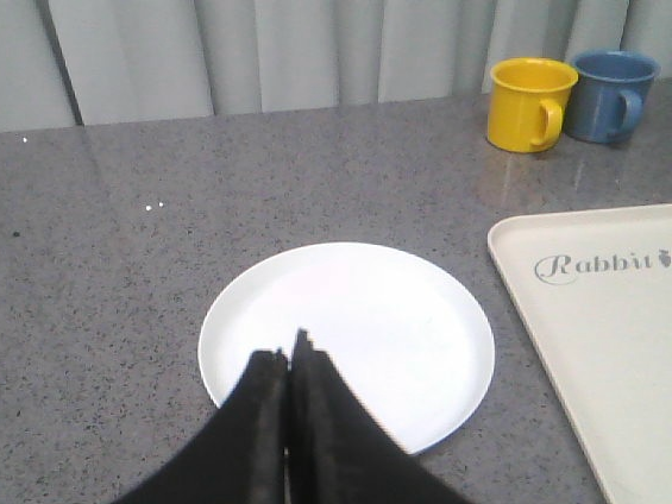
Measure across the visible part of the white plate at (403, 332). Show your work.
Real size ≈ 18.6 cm
Edges: (213, 303), (492, 373)
Size in pixels = √((492 - 213)² + (373 - 303)²) = 288 px
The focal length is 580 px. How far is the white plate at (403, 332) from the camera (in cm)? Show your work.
Distance from the camera = focal length · real size / size in pixels = 580 · 18.6 / 288 = 37.5 cm
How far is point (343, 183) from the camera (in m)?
0.549
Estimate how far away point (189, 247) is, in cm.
49.0
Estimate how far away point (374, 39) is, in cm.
64.3
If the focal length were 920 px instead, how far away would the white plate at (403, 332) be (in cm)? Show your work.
Distance from the camera = focal length · real size / size in pixels = 920 · 18.6 / 288 = 59.4 cm
